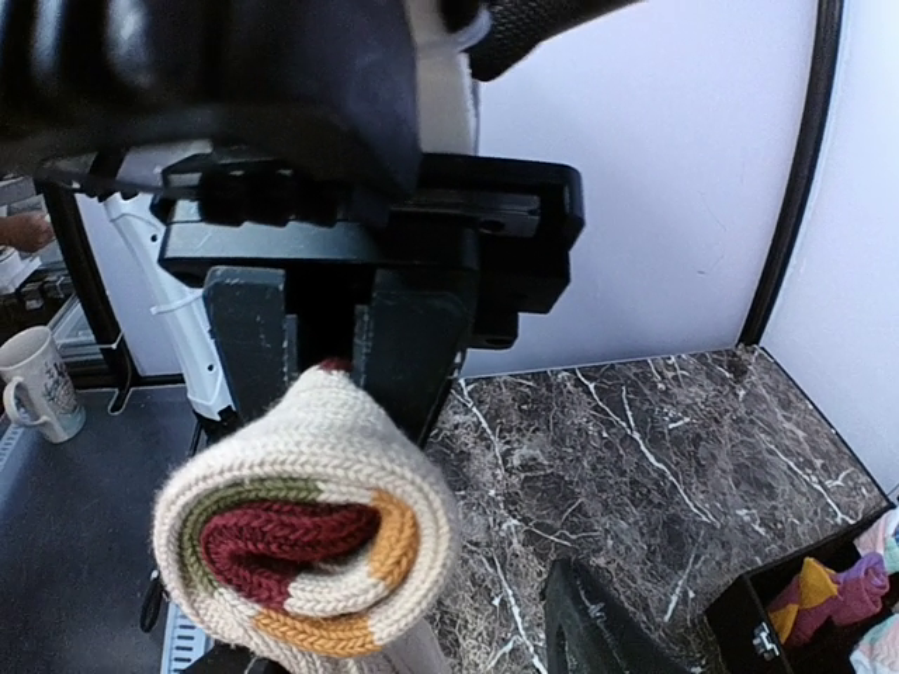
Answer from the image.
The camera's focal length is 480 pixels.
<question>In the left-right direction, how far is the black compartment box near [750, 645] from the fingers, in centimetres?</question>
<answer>It's 25.5 centimetres right.</answer>
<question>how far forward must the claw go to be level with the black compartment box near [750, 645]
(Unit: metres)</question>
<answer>Still 0.082 metres.</answer>
